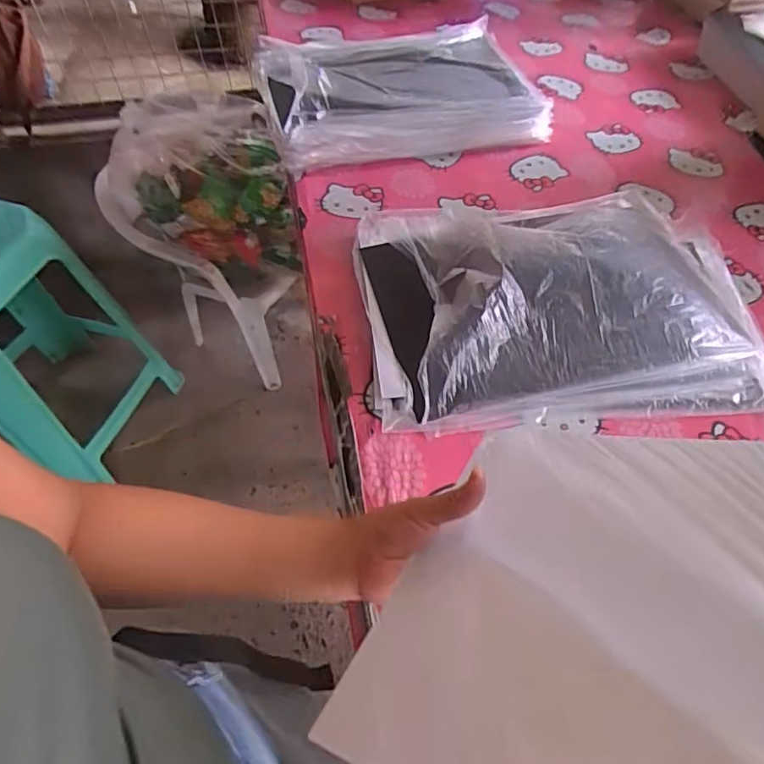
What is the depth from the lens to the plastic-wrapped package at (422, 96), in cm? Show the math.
Edge pixels: (272, 122), (536, 87)
Real span across the line of sight ≈ 41.1 cm
Apparent span = sqrt((536 - 272)^2 + (122 - 87)^2) = 266 px
Focal length ≈ 570 px
Distance from the camera = focal length * real span / apparent span = 570 * 41.1 / 266 = 88.1 cm
